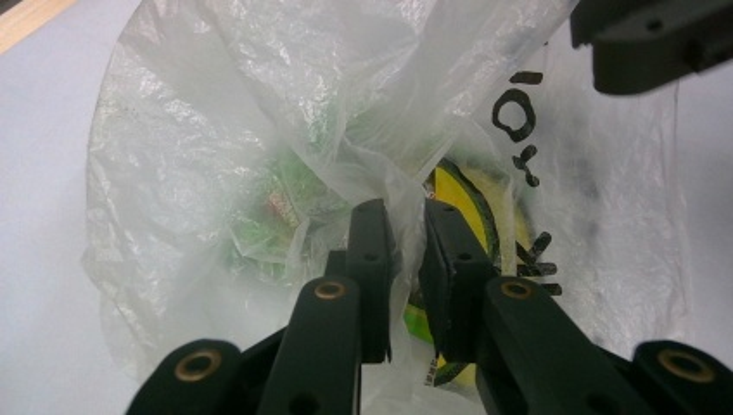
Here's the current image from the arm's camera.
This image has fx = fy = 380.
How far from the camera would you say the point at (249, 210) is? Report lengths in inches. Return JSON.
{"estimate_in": 6.5}
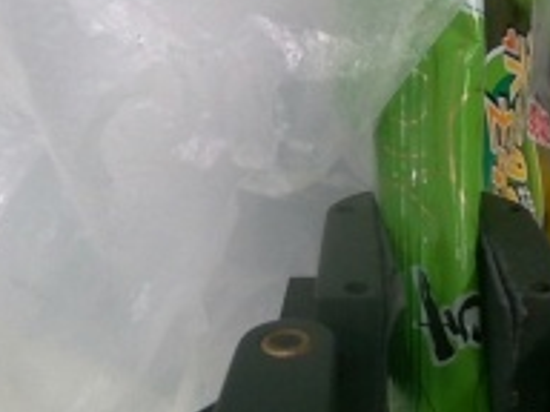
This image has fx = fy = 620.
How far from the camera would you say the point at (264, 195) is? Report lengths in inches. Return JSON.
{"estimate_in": 6.4}
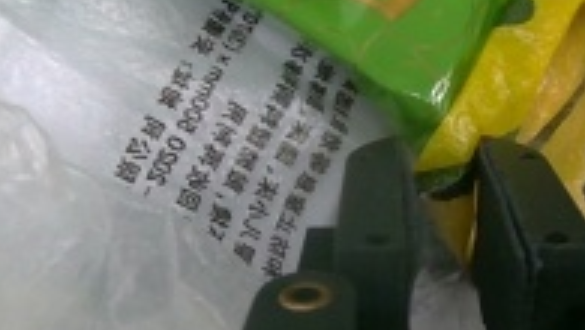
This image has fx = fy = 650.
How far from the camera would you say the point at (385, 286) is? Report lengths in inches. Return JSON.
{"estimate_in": 2.8}
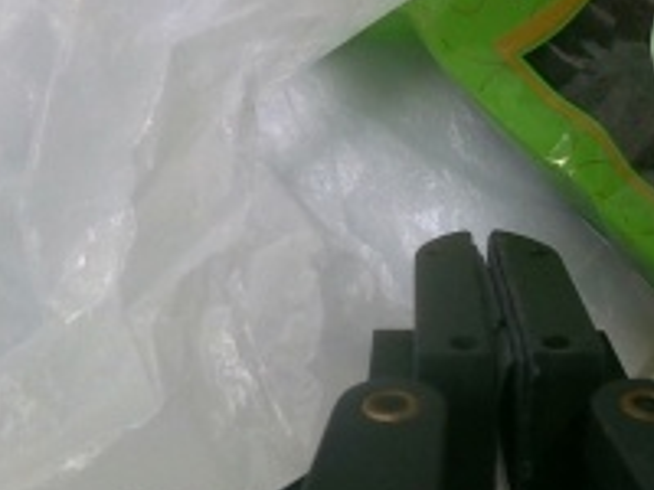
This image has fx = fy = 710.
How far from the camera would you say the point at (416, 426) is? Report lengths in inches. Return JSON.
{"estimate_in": 2.6}
